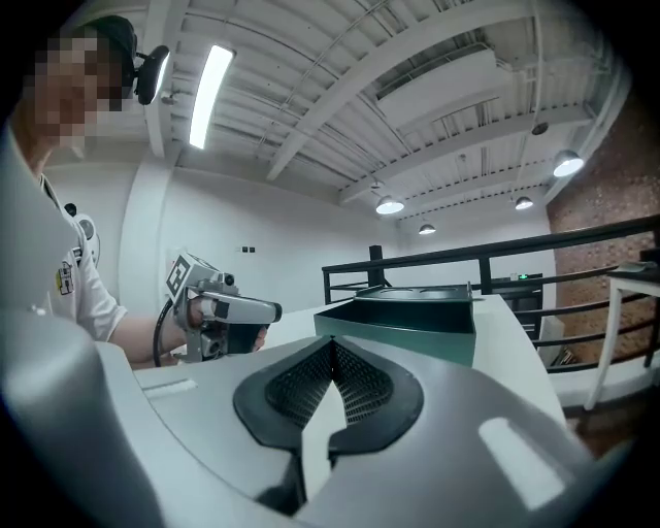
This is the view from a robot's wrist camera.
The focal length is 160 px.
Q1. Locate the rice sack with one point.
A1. I can't spot any rice sack.

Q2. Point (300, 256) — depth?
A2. 3.06 meters

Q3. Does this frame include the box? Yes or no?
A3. yes

